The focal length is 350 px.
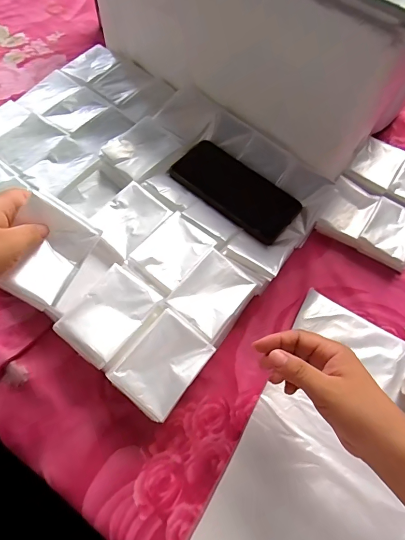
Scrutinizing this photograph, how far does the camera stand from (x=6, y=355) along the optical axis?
0.39 meters

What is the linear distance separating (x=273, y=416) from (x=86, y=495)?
20.1 cm

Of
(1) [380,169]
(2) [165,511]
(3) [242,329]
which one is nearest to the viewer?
(2) [165,511]

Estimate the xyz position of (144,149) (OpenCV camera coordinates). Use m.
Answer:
(-0.074, -0.155, 0.452)

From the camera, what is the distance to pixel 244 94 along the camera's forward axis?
466mm

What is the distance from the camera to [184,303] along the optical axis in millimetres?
364

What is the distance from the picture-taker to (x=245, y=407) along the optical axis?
0.38 meters

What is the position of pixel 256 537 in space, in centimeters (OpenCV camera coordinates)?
(5.0, 24.7, 32.5)

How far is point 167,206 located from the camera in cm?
41.7

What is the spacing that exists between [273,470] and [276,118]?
0.41m

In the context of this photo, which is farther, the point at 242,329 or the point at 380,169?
the point at 380,169

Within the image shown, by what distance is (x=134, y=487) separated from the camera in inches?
13.59

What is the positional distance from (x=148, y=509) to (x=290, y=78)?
48.9 cm

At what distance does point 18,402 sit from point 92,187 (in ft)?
0.87

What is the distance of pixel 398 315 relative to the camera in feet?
1.43

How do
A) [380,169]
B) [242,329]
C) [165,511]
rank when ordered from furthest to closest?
[380,169] > [242,329] > [165,511]

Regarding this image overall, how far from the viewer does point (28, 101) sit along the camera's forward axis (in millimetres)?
519

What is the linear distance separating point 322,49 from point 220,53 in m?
0.14

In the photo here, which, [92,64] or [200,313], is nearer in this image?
[200,313]

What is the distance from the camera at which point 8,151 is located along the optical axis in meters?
0.47

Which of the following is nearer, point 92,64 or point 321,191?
point 321,191

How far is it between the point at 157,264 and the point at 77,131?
25.1cm

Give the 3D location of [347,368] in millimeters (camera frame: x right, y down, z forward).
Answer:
(114, 77, 277)
